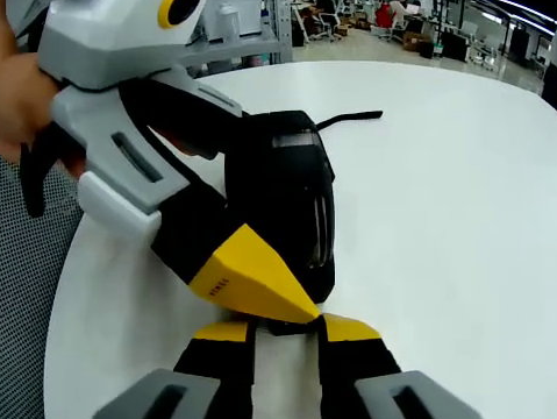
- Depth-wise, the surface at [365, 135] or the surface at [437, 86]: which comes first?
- The surface at [365, 135]
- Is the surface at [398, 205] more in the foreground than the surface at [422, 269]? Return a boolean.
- False
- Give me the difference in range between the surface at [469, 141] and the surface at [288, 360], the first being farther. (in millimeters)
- About 109 millimetres
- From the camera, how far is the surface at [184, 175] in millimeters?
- About 82 millimetres
